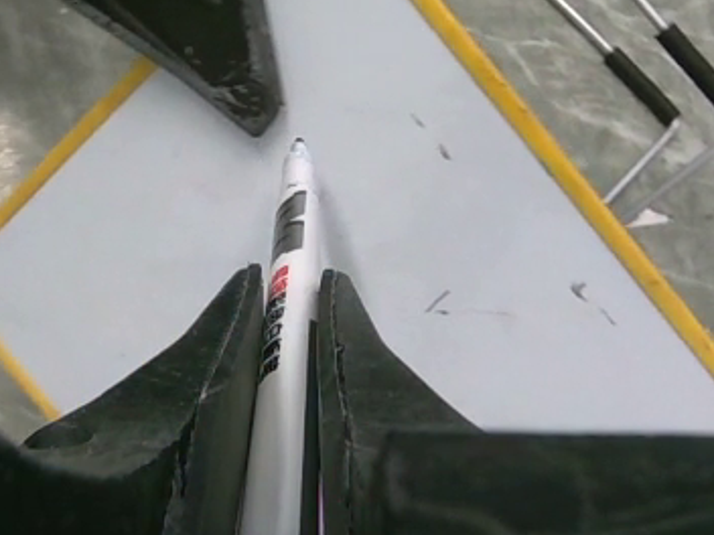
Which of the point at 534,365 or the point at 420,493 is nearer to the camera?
the point at 420,493

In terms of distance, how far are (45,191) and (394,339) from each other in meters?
0.12

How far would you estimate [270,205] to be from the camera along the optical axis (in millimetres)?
233

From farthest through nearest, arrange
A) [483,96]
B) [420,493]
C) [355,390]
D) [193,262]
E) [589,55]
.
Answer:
1. [589,55]
2. [193,262]
3. [483,96]
4. [355,390]
5. [420,493]

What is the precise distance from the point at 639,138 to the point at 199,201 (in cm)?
29.6

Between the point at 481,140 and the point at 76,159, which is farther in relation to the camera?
the point at 76,159

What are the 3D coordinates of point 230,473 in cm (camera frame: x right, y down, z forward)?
(-1.6, 2.5, 10.0)

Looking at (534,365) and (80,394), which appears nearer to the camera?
(534,365)

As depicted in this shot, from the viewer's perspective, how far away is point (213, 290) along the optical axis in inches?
9.46

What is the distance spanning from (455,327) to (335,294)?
99 millimetres

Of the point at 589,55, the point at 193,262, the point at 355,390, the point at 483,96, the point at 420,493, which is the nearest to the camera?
the point at 420,493

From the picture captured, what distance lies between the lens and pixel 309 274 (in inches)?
5.89

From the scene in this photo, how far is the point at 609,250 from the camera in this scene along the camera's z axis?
0.712ft

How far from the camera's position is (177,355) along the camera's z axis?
103mm

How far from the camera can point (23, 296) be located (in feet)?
0.83

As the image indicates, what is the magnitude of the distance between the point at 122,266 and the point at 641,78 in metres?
0.32

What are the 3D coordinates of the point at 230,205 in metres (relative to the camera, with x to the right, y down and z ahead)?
(-0.038, -0.019, 0.236)

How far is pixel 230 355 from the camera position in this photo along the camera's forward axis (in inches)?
4.11

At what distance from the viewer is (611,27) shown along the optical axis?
1.488ft

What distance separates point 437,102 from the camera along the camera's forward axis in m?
0.21

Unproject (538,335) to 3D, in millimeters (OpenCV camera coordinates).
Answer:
(50, 18, 224)

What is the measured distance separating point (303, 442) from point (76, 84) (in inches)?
13.19

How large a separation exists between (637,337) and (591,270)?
22 mm
